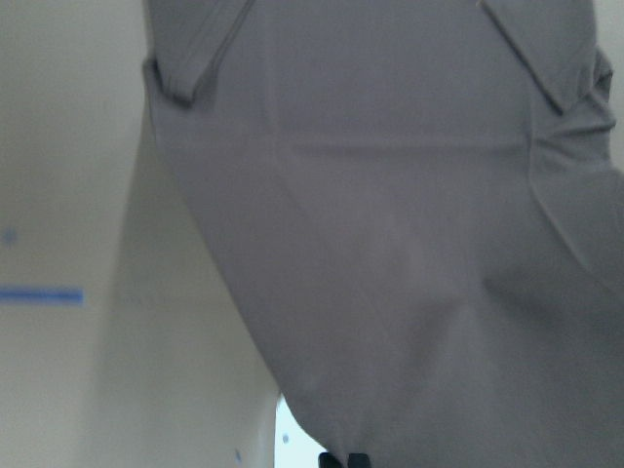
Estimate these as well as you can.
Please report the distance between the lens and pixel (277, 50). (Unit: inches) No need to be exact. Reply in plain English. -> Looking through the camera, pixel (277, 50) is about 15 inches away.
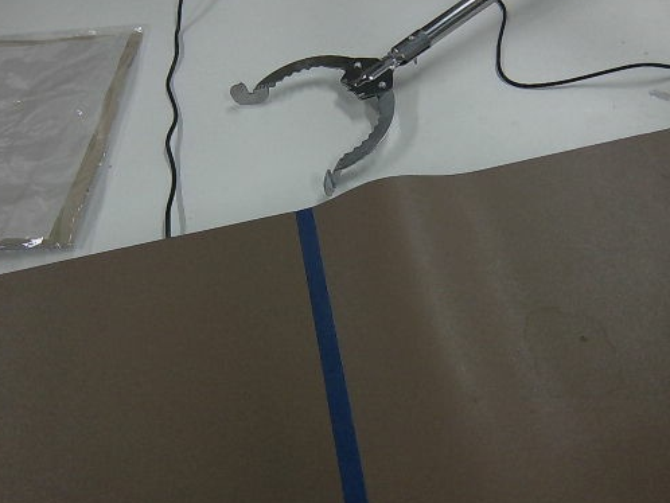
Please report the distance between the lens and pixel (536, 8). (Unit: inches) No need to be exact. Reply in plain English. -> Looking through the camera, pixel (536, 8) is about 24 inches away.
